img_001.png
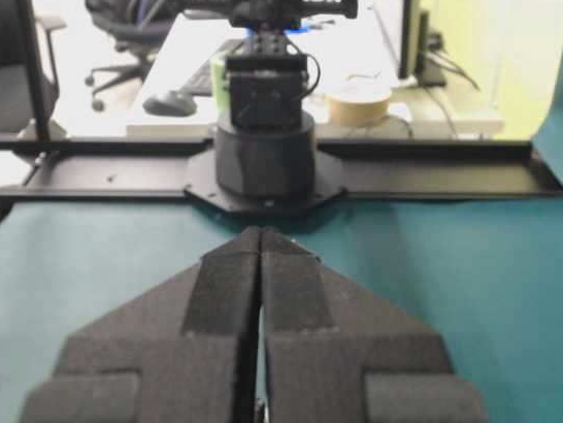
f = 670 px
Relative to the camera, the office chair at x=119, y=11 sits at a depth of 3021 mm.
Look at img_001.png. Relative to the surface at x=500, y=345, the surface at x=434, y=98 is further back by 579 mm.
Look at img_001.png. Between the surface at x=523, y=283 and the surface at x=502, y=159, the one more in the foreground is the surface at x=523, y=283.
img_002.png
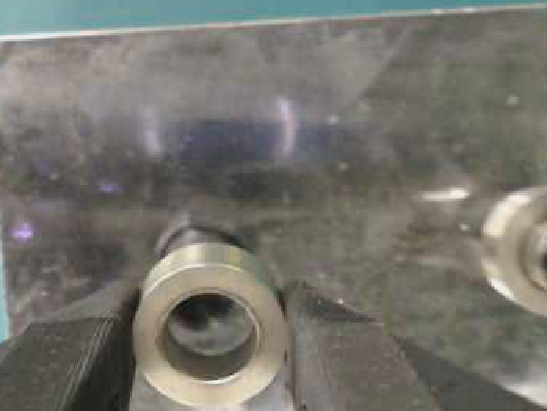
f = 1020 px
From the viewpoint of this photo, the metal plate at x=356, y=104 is 225 mm away.
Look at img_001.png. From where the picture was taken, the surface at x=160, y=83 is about 1187 mm away.
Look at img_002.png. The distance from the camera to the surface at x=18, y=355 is 115 mm.
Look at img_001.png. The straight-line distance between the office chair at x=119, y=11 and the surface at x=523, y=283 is 2748 mm.
